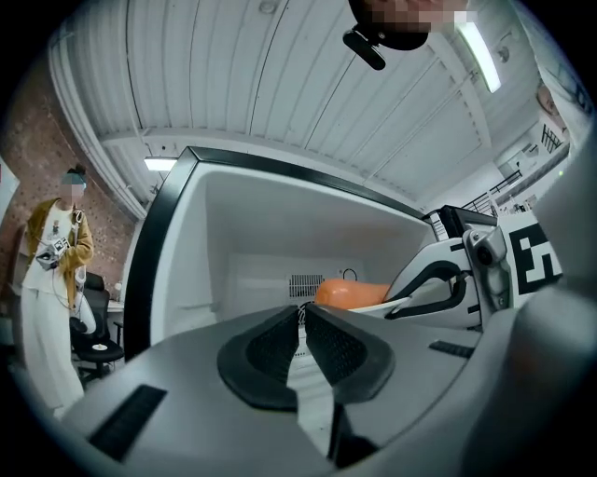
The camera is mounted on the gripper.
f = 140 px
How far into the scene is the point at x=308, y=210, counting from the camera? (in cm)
15.6 centimeters from the camera.
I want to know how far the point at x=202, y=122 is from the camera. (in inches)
44.9 inches, roughly.
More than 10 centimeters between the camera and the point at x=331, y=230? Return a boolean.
true
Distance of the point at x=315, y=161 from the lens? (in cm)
163.7 centimeters from the camera.
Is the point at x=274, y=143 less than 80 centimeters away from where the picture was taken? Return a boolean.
false
